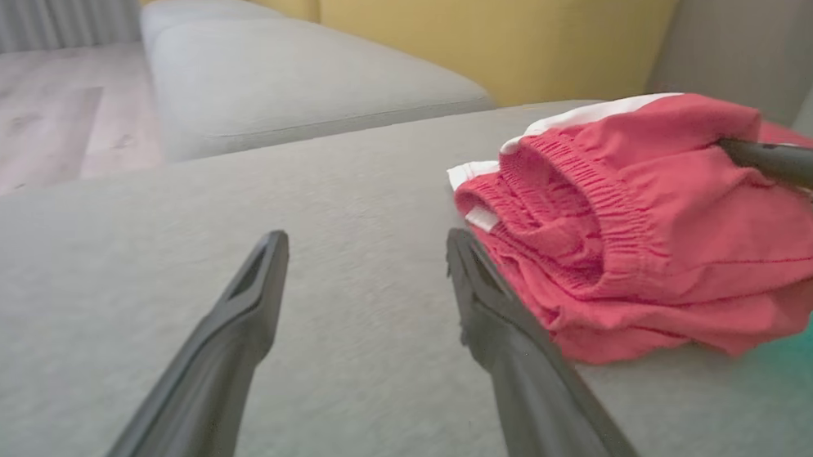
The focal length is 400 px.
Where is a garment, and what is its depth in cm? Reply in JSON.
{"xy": [662, 252], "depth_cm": 17.2}
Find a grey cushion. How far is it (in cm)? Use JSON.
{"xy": [25, 299], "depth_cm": 20.4}
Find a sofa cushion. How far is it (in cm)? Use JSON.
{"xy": [269, 80], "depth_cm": 65.5}
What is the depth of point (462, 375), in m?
0.173
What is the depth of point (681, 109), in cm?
21.1
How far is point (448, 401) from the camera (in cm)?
16.4
